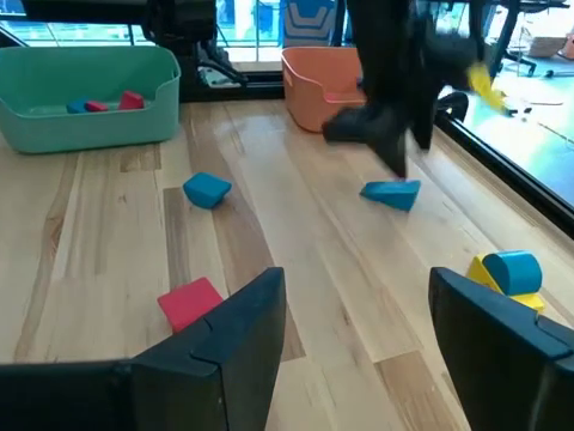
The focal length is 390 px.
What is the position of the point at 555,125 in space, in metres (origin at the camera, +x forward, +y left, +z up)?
(2.669, -1.974, 0.666)

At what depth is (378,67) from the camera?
1.057 feet

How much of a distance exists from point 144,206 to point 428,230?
289 mm

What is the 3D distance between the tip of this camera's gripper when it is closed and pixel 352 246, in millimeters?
264

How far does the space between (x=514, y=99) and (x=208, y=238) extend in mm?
3366

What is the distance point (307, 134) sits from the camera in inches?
21.36

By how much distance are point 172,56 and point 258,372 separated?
52.7cm

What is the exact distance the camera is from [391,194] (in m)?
0.415

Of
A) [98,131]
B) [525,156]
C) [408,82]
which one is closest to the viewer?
[408,82]

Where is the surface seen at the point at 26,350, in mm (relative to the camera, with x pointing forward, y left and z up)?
(276, 172, -90)

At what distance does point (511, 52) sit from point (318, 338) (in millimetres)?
4198

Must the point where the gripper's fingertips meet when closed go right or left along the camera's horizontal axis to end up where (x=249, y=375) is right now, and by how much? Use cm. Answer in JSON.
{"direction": "left", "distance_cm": 2.8}

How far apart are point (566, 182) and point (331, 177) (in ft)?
7.281

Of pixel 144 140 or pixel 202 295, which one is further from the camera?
pixel 144 140

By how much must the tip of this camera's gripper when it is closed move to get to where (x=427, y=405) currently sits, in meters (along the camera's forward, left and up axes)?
(0.143, -0.072, -0.108)

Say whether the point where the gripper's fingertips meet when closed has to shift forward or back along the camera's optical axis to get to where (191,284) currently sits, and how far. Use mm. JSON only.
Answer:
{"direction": "forward", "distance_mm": 188}

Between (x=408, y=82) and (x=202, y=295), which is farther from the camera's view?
(x=408, y=82)

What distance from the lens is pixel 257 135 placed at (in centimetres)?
53.0

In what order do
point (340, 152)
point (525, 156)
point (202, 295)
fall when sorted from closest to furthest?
point (202, 295) → point (340, 152) → point (525, 156)

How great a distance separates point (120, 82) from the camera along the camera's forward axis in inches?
21.52

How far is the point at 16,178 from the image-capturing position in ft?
1.405

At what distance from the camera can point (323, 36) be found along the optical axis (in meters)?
3.237

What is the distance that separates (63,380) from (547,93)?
13.015 ft

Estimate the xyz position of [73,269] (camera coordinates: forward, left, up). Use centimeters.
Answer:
(33.3, 17.2, -4.4)

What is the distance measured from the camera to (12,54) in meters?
0.489

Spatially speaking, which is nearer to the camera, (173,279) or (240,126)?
(173,279)

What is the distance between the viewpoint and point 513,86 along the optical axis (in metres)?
3.201
